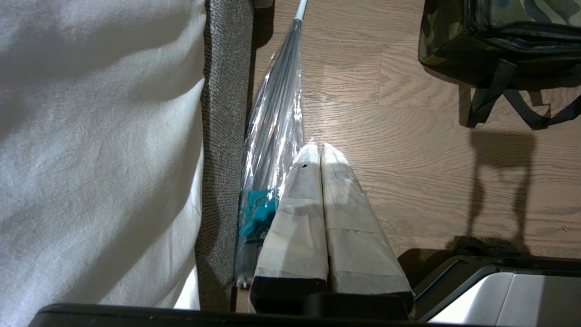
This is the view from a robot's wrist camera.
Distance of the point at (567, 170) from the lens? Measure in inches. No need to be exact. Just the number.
23
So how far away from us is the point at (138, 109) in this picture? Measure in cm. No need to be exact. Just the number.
18
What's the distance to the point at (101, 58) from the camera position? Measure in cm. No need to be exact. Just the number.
15
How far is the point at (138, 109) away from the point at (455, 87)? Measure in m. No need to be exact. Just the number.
0.63
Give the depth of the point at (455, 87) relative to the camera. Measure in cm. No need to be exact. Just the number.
61
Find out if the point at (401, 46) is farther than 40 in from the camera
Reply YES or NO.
NO
